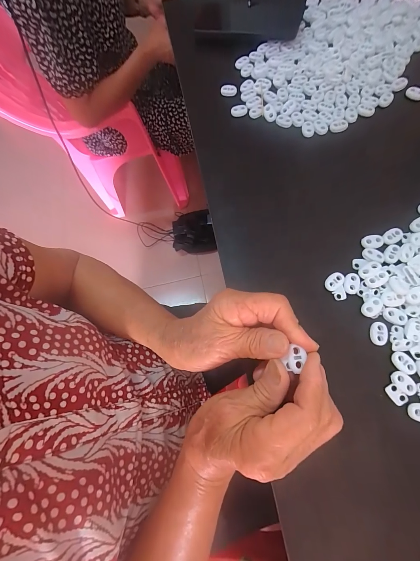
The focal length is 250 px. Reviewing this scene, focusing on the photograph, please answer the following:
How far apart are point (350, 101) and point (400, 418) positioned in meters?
0.38

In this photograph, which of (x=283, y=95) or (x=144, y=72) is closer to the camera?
(x=283, y=95)

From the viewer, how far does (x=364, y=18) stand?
36.4cm

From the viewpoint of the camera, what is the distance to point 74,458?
0.18 m

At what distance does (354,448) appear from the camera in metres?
0.22

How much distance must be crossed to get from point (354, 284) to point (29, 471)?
0.30m

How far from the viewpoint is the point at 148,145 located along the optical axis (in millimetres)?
890

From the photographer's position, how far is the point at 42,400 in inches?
7.42

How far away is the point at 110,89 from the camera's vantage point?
805 millimetres

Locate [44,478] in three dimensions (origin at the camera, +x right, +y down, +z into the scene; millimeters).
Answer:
(-107, 130, 168)

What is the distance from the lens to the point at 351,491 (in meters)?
0.21

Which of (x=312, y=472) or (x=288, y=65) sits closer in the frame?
(x=312, y=472)

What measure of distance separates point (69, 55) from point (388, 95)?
68.3 centimetres

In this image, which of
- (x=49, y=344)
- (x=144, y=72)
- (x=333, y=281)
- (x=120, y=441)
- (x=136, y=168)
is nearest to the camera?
(x=49, y=344)

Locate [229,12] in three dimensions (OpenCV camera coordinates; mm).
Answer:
(36, -474, 453)

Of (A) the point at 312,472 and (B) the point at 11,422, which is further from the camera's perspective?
(A) the point at 312,472

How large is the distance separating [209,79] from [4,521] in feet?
2.32

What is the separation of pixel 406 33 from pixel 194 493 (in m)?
0.62

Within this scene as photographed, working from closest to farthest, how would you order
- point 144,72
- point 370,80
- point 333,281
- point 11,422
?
point 11,422 → point 333,281 → point 370,80 → point 144,72

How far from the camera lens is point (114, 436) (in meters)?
0.23

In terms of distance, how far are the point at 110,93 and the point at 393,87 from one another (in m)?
0.81

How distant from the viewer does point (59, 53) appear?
0.58m

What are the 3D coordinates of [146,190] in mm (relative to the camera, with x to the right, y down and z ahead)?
(-290, -412, 1185)
